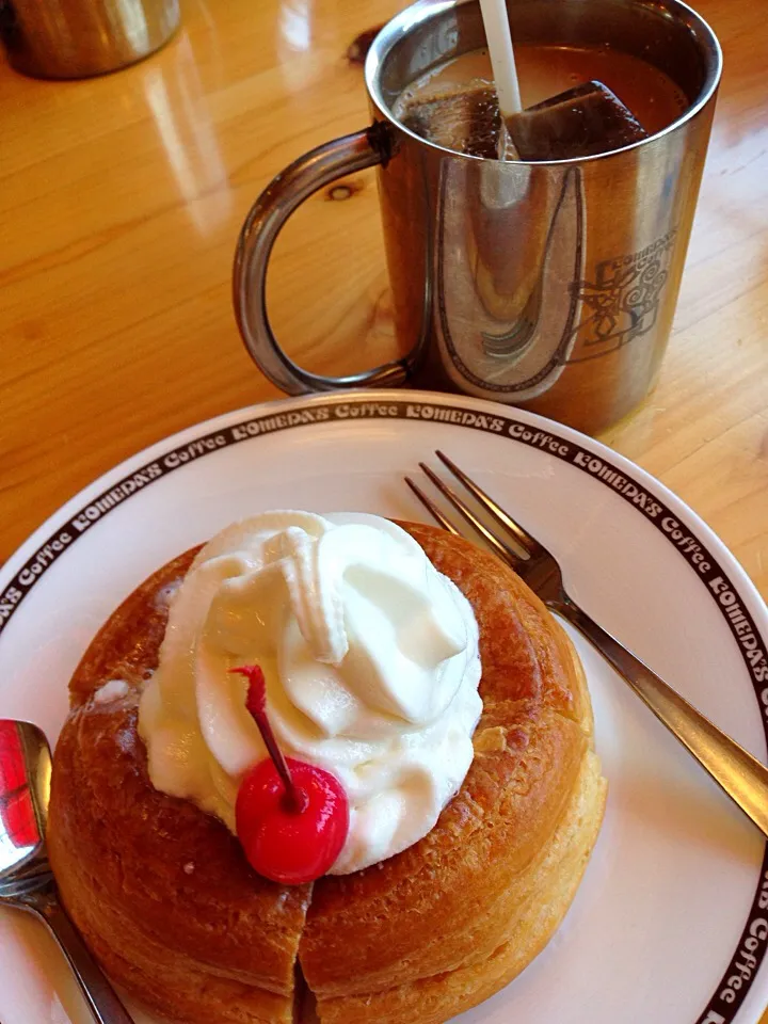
The width across the maraschino cherry works out to 24 mm.
The breadth of the whipped cream swirl is about 78 mm.
The real-world length of the maraschino cherry comes to approximately 48 mm.
The distance from the camera to the ice cube at x=574, y=125 is 371 mm.
